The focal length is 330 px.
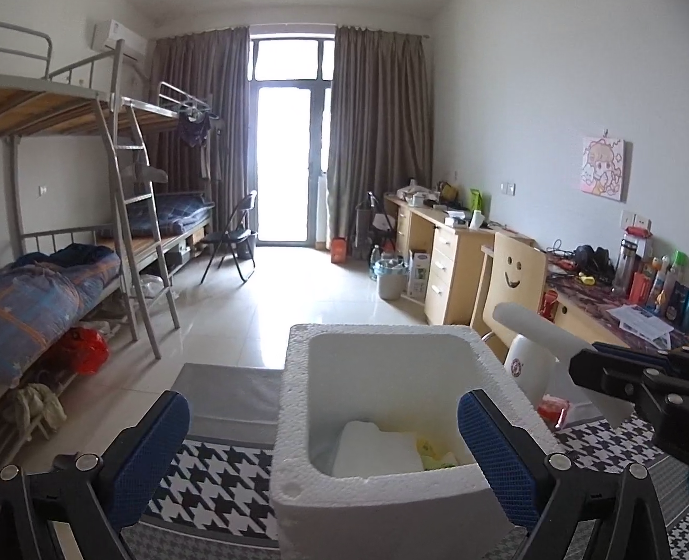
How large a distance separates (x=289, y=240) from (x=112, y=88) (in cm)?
282.0

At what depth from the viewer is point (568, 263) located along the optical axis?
3.966 ft

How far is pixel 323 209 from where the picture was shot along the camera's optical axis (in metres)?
3.80

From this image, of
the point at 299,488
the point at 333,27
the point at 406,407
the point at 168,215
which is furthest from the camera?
the point at 333,27

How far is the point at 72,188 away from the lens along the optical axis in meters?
2.01

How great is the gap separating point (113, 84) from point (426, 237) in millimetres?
2500

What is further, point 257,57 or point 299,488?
point 257,57

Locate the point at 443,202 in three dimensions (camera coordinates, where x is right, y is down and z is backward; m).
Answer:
(0.906, -0.707, -2.837)

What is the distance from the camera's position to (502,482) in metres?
0.07

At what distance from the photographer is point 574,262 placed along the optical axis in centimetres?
122.6

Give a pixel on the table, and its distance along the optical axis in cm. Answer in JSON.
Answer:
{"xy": [220, 469], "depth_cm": 29.2}

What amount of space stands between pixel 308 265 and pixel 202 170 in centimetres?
149.6

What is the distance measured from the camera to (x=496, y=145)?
7.229ft

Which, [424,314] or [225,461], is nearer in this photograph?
[225,461]

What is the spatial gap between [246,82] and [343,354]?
12.394ft

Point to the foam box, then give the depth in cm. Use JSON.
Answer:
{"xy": [389, 522], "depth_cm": 13.3}

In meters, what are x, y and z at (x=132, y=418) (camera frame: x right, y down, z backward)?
(-0.959, 0.625, -1.155)

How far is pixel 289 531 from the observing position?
13.3 cm

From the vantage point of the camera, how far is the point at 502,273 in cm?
125.1
